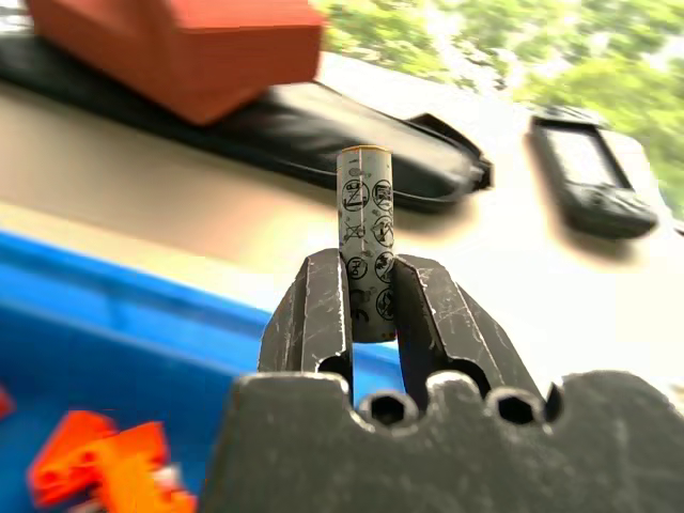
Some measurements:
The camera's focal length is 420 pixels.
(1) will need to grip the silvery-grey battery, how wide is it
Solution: 1.3 cm
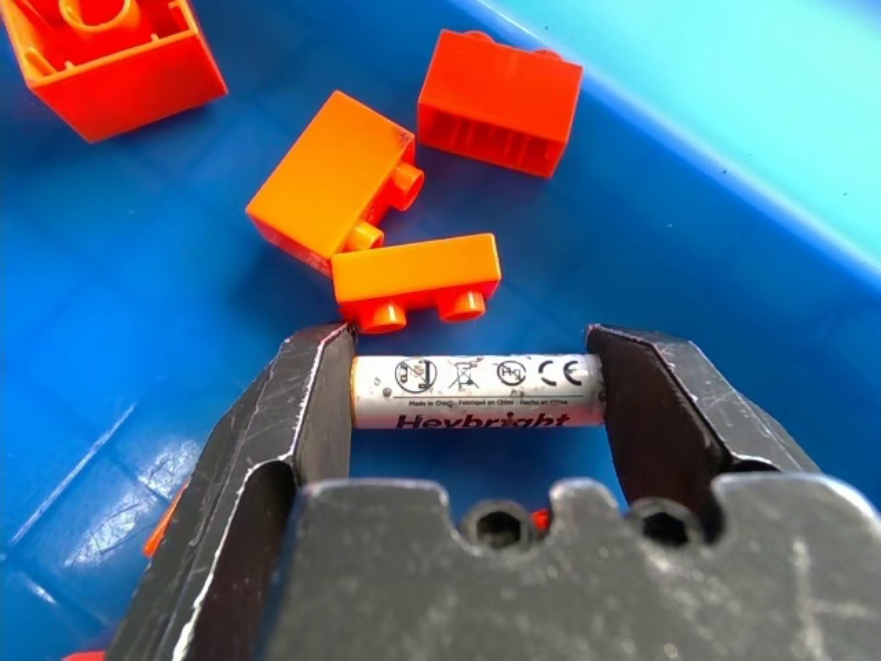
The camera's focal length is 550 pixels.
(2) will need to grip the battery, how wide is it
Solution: 1.3 cm
